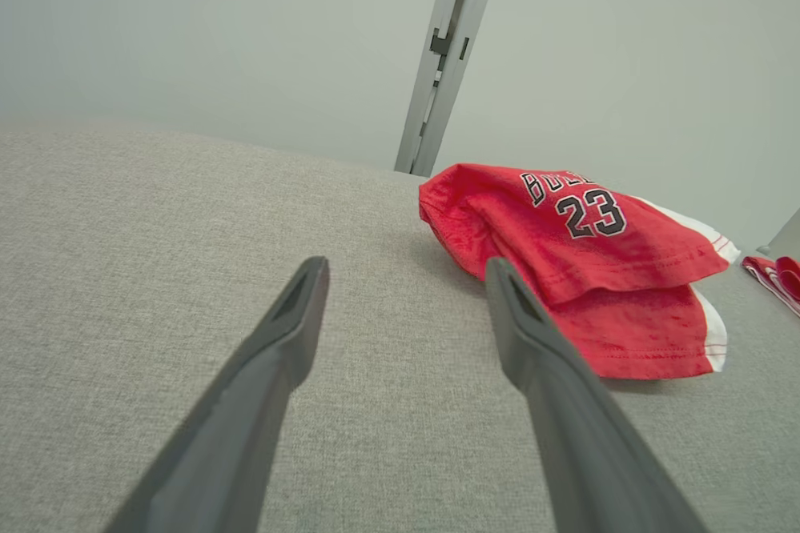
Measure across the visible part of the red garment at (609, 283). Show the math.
Real span ~ 20.7 cm
Opposite edges: (420, 211), (723, 326)
Span in the image = sqrt((723 - 420)**2 + (326 - 211)**2) = 324 px
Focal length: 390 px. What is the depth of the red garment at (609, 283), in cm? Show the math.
Distance = focal length * real span / span in the image = 390 * 20.7 / 324 = 24.9 cm
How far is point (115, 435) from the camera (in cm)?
16.1
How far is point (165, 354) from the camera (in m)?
0.193
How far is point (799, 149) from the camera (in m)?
0.839
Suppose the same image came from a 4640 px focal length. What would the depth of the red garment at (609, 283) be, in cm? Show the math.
Distance = focal length * real span / span in the image = 4640 * 20.7 / 324 = 296.4 cm
